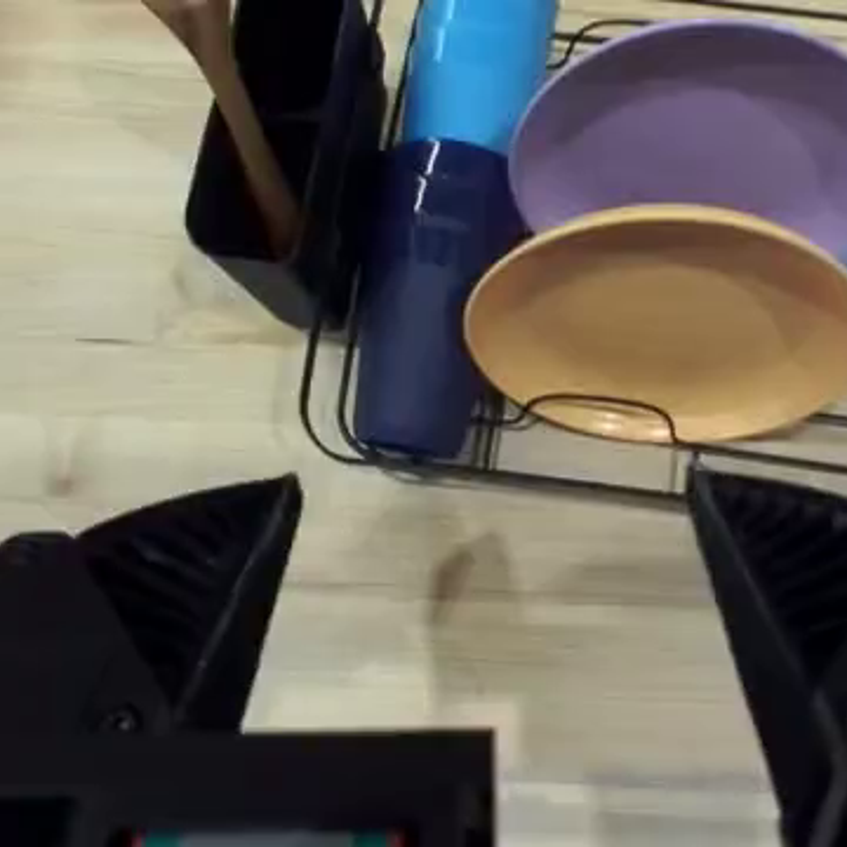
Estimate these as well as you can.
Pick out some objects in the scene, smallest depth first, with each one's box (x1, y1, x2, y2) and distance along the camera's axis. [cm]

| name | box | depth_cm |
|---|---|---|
| dark blue cup | [355, 139, 525, 456] | 40.4 |
| light blue cup | [400, 0, 558, 153] | 42.4 |
| black utensil holder | [186, 0, 386, 329] | 45.0 |

